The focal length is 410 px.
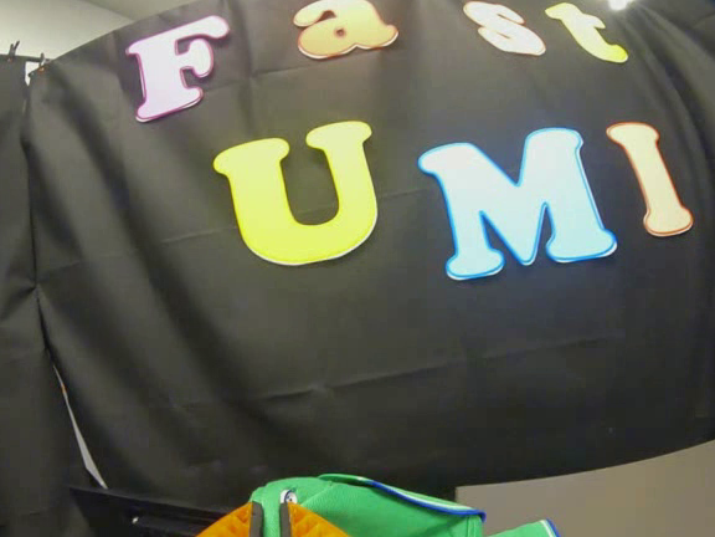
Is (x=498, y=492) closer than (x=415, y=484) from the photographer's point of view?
Yes

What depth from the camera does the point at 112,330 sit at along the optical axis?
0.734 m

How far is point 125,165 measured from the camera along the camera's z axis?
0.781 meters

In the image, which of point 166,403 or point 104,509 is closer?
point 104,509

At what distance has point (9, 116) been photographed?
0.721 metres

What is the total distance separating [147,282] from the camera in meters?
0.775

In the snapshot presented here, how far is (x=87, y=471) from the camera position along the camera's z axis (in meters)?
0.638

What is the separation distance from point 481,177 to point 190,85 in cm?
68.5

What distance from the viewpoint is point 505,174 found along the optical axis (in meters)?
0.771

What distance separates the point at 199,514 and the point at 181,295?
574 millimetres

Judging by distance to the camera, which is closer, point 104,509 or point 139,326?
point 104,509

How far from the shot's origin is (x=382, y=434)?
0.774 metres

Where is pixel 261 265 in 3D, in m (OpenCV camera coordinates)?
(-0.192, -0.010, 0.803)

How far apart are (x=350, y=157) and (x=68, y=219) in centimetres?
62.9

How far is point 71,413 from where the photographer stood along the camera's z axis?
2.235 ft

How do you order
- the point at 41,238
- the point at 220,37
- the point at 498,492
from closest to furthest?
the point at 498,492
the point at 41,238
the point at 220,37

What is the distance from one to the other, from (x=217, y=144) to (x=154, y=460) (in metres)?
0.825

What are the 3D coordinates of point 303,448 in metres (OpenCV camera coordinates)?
(-0.104, 0.432, 0.774)

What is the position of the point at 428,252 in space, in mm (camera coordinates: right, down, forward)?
(142, -38, 800)

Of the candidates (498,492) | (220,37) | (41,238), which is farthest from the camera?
(220,37)

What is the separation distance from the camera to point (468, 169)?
78.4cm

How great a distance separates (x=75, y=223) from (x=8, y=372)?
0.400 meters

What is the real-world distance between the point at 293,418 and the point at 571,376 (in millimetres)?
600
